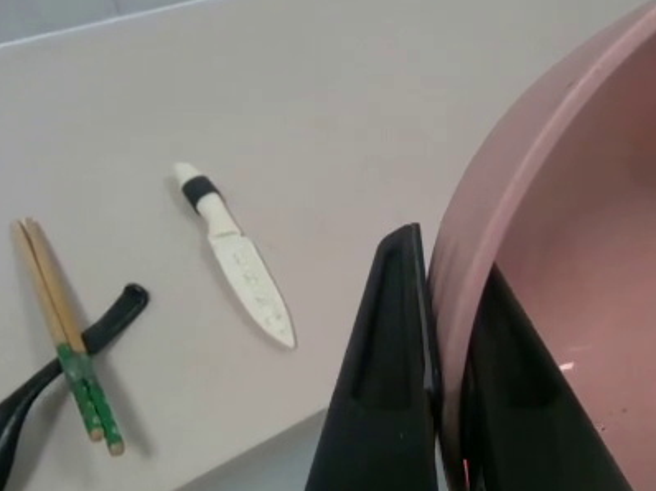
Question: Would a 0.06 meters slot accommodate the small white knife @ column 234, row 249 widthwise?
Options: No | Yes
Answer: Yes

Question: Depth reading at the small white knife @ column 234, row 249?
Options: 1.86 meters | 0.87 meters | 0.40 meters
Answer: 0.40 meters

